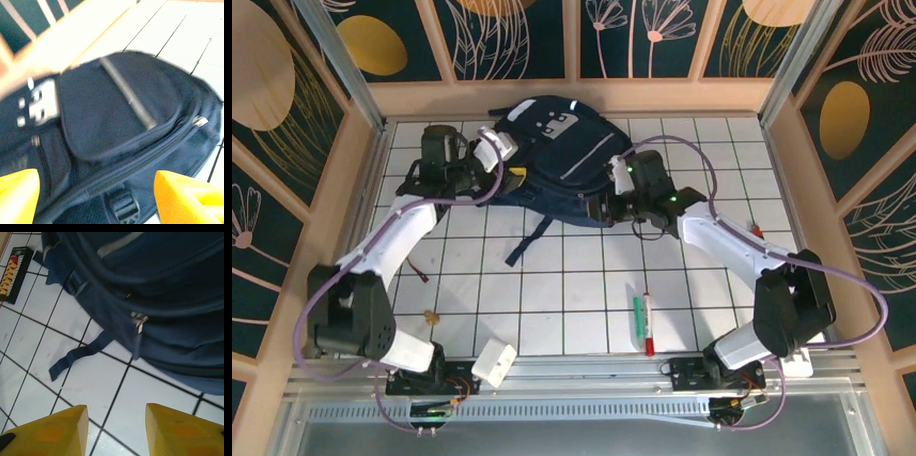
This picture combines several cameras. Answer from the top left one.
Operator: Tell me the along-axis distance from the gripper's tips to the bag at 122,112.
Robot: about 154 mm
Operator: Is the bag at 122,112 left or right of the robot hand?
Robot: right
